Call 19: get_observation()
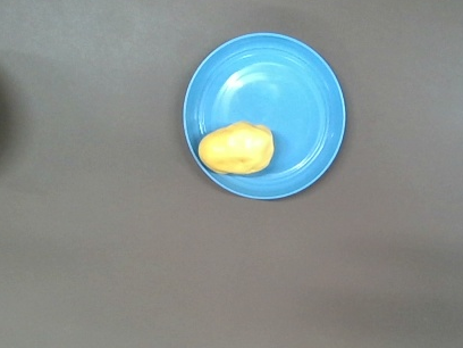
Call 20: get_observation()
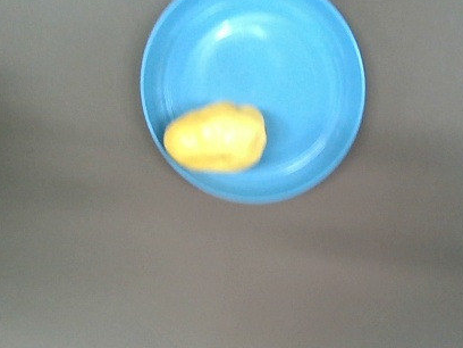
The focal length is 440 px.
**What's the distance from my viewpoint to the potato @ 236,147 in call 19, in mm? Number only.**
514

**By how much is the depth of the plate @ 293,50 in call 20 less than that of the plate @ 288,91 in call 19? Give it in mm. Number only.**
158

